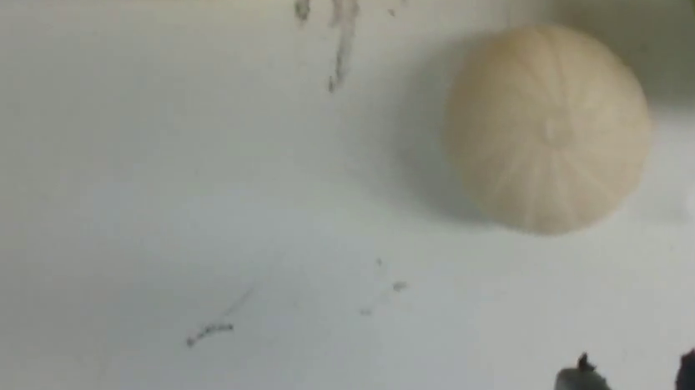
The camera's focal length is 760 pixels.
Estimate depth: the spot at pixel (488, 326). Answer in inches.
8.8 in
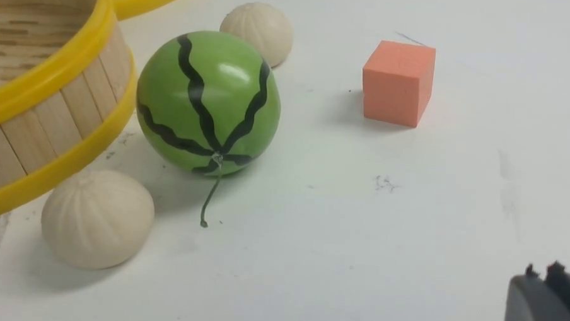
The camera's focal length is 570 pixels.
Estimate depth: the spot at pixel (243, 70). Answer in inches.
11.2 in
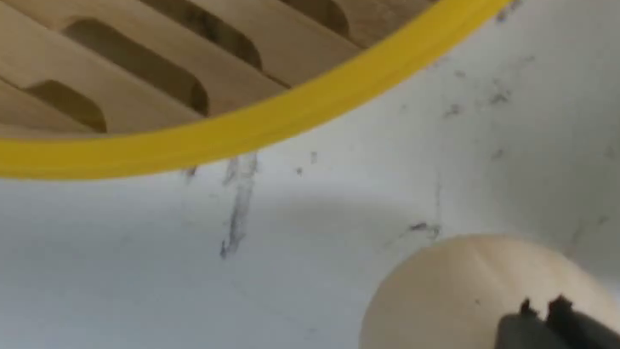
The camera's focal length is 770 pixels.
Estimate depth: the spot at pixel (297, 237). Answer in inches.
7.3 in
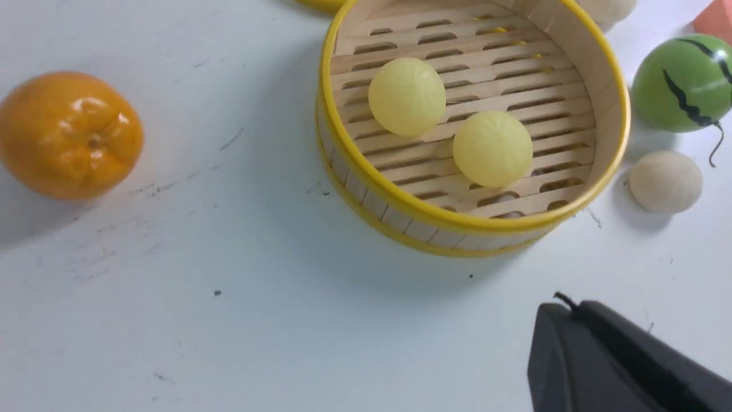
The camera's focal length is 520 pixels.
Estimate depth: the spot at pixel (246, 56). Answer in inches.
16.2 in
